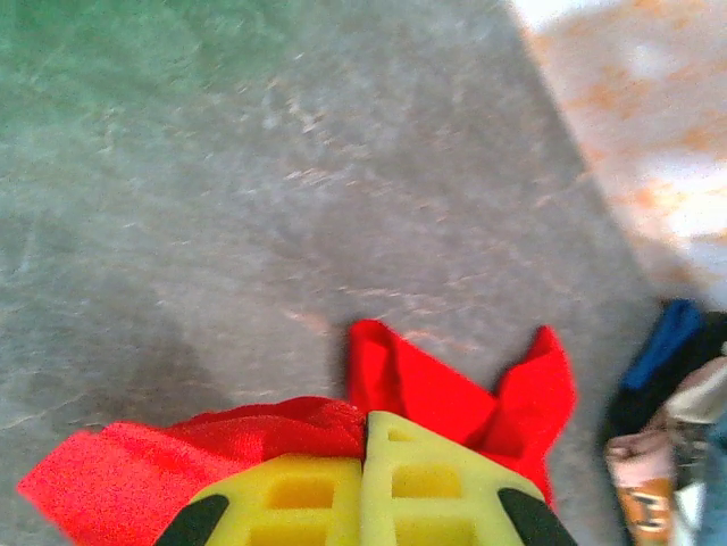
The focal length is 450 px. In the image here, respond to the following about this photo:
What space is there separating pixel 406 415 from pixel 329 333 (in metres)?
0.08

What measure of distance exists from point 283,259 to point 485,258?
0.614 feet

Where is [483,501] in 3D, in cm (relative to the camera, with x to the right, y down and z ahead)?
(1.7, 3.1, 6.0)

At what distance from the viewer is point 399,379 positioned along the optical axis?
30.5 centimetres

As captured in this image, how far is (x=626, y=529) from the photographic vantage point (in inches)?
22.72

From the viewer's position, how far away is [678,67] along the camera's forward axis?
366mm

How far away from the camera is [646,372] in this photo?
0.54 metres

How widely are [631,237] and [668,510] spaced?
309 mm

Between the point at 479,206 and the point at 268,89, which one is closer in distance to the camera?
the point at 268,89

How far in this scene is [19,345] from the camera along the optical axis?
0.20 m

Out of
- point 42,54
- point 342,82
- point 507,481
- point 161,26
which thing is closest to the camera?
point 507,481

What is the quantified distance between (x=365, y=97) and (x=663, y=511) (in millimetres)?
547

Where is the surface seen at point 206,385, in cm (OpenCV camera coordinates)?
(-8.5, 6.2, 24.9)

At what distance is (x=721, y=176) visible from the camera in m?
0.42

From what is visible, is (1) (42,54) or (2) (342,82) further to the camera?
(2) (342,82)

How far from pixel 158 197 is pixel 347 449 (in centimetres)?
19.5

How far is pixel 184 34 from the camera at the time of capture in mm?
229

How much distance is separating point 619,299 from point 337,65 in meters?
0.43

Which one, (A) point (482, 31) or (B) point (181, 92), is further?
(A) point (482, 31)

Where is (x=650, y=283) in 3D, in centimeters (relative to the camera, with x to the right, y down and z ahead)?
(37.5, 1.2, 56.8)

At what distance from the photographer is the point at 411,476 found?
0.07m

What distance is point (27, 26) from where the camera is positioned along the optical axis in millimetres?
193

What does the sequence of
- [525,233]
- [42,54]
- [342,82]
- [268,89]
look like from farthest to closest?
[525,233] > [342,82] > [268,89] > [42,54]
